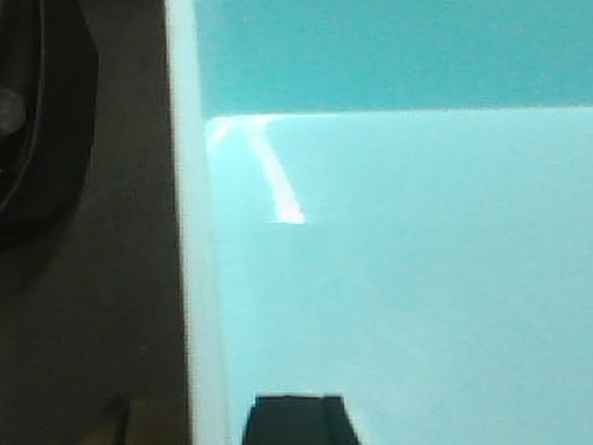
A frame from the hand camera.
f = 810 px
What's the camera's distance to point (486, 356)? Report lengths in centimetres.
About 21.4 centimetres.

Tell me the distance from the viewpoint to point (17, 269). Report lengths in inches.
About 23.3 inches.

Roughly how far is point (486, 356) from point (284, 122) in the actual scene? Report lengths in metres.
About 0.085 metres.

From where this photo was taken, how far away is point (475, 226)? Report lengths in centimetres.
About 22.4 centimetres.

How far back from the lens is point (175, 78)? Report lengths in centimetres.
About 11.6 centimetres.

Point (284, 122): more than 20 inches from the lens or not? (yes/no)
No.

